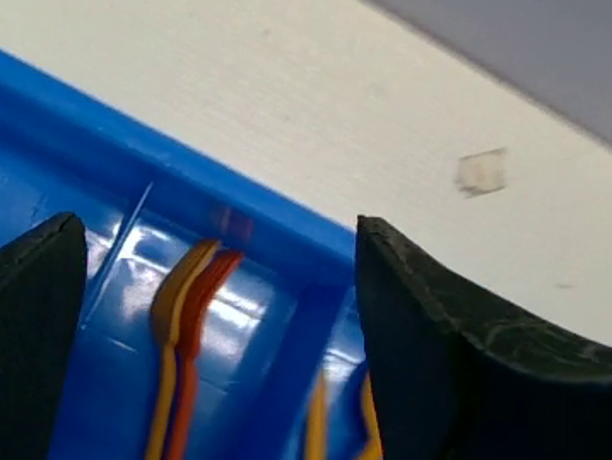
**Question:** How long is a straight line from the fingertips to the orange spoon at (223, 267)?
**Answer:** 13.5 centimeters

